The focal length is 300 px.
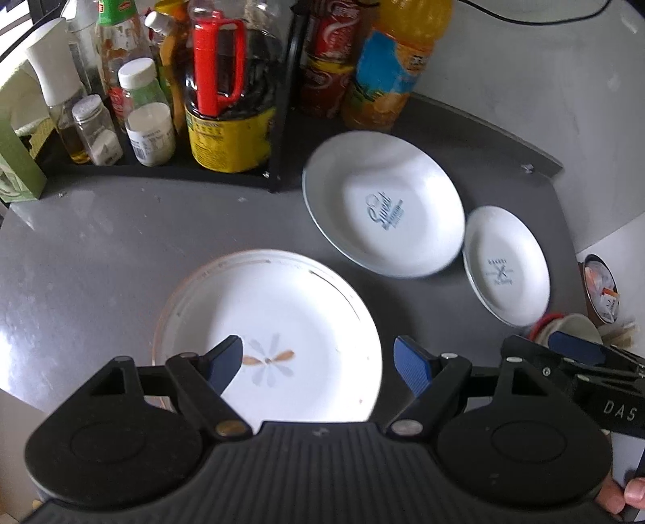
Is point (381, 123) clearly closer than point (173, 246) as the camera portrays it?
No

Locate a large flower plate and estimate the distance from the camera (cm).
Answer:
(282,319), 29.1 cm

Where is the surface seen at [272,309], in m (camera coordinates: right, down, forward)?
(-0.047, 0.040, 0.292)

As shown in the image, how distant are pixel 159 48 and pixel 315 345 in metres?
0.36

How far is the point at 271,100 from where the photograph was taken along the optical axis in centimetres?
25.5

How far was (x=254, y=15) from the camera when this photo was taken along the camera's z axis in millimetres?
187

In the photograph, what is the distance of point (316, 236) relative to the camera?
343 mm

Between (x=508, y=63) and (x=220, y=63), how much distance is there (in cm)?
43.2

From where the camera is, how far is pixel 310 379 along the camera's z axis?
27.7cm

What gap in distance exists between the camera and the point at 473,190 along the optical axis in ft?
1.42

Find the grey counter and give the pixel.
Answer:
(101, 258)

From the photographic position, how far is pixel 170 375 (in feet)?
0.27

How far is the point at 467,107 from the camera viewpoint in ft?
1.41

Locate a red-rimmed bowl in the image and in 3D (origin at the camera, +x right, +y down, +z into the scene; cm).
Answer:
(569, 327), at (28.5, 6.6, 25.0)

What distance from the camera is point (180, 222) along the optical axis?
1.030 feet

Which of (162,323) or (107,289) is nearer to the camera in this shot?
(162,323)

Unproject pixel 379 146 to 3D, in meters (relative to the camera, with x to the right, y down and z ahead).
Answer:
(0.082, -0.167, 0.380)

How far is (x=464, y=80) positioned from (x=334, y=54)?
230 millimetres

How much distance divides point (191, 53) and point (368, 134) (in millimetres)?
245

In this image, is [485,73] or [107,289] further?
[485,73]
